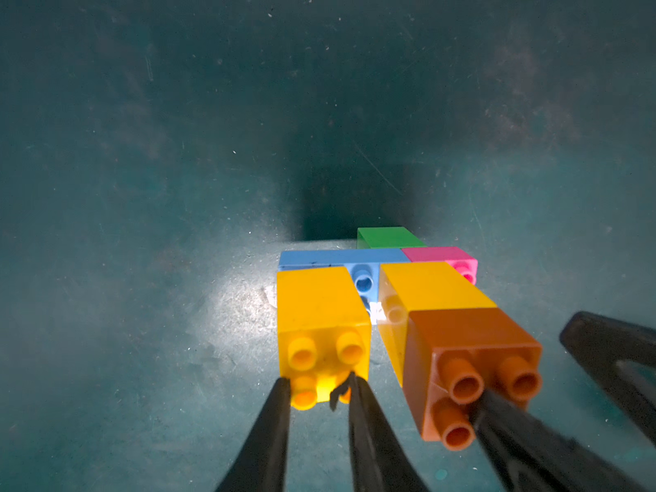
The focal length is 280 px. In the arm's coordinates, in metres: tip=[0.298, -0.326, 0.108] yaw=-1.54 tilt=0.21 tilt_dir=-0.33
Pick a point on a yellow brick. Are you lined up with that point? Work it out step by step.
Yellow brick: pixel (318, 306)
Going straight down, the gripper lands at: (320, 396)
Offset right in the image ≈ 0.000 m
Offset up in the image ≈ 0.027 m
Image right, in the arm's axes = (cos(yaw), sin(yaw)) = (cos(-1.54), sin(-1.54)) = (0.031, -1.000)
Image up, in the arm's axes = (-sin(yaw), cos(yaw)) = (1.000, 0.031)
Move = offset right · image right + offset up · image up = 0.000 · (0.031, -1.000) + 0.027 · (1.000, 0.031) = (0.027, 0.001) m
Goal = tip + move = (0.298, -0.326) + (0.027, 0.001) = (0.325, -0.325) m
Length of the move = √(0.027² + 0.001²) = 0.027 m
Lined up (within 0.02 m)? 0.027 ≥ 0.02, so no
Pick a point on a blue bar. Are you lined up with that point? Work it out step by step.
Blue bar: pixel (335, 257)
Going straight down, the gripper lands at: (320, 396)
Offset right in the image ≈ 0.011 m
Offset up in the image ≈ 0.032 m
Image right, in the arm's axes = (cos(yaw), sin(yaw)) = (cos(-1.54), sin(-1.54)) = (0.031, -1.000)
Image up, in the arm's axes = (-sin(yaw), cos(yaw)) = (1.000, 0.031)
Move = offset right · image right + offset up · image up = 0.011 · (0.031, -1.000) + 0.032 · (1.000, 0.031) = (0.032, -0.010) m
Goal = tip + move = (0.298, -0.326) + (0.032, -0.010) = (0.330, -0.336) m
Length of the move = √(0.032² + (-0.010)²) = 0.034 m
Lined up (within 0.02 m)? 0.034 ≥ 0.02, so no
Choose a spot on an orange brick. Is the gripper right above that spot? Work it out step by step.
Orange brick: pixel (472, 336)
Going straight down, the gripper lands at: (320, 396)
Offset right in the image ≈ 0.046 m
Offset up in the image ≈ 0.026 m
Image right, in the arm's axes = (cos(yaw), sin(yaw)) = (cos(-1.54), sin(-1.54)) = (0.031, -1.000)
Image up, in the arm's axes = (-sin(yaw), cos(yaw)) = (1.000, 0.031)
Move = offset right · image right + offset up · image up = 0.046 · (0.031, -1.000) + 0.026 · (1.000, 0.031) = (0.027, -0.045) m
Goal = tip + move = (0.298, -0.326) + (0.027, -0.045) = (0.325, -0.371) m
Length of the move = √(0.027² + (-0.045)²) = 0.052 m
Lined up (within 0.02 m)? 0.052 ≥ 0.02, so no
